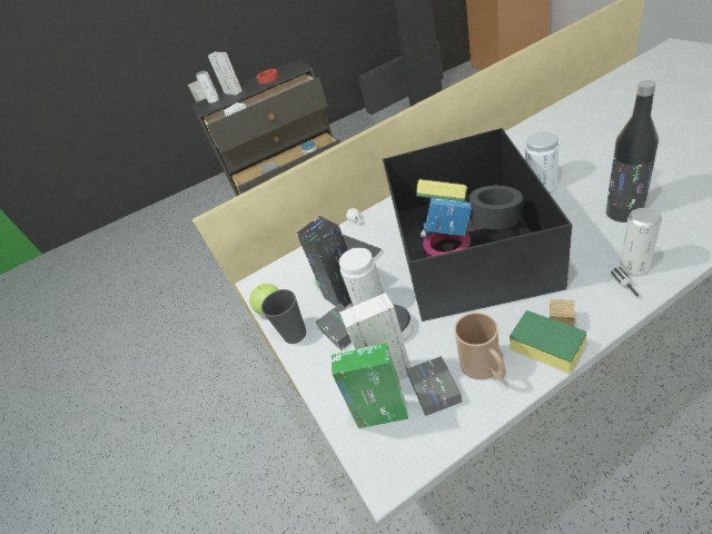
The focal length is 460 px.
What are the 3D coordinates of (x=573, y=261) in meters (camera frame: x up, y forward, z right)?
(0.011, 0.985, 0.464)

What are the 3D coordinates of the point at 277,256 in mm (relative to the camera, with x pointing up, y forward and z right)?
(32, 1388, -236)

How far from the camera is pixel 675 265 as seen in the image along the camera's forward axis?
915 millimetres

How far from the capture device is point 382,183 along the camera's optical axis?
4.754ft

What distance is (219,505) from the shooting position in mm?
1534

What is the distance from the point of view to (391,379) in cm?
73.3

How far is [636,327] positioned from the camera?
2.800 ft

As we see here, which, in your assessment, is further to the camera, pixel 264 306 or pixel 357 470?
pixel 264 306

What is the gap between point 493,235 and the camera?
3.612 ft

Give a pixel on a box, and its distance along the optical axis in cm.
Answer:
(434, 386), 81.7 cm

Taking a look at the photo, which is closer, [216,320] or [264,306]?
[264,306]

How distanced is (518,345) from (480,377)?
3.67 inches

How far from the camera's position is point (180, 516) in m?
1.539

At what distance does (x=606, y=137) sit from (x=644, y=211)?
52.3cm

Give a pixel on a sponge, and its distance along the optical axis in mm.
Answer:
(441,190), 1003 mm

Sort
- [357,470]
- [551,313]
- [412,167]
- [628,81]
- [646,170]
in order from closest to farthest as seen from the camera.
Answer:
[357,470] < [551,313] < [646,170] < [412,167] < [628,81]

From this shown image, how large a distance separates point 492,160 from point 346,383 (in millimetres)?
734

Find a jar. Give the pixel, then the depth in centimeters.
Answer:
[543, 157], 109.5 centimeters

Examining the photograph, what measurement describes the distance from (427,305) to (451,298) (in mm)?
48

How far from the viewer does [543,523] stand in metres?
1.273
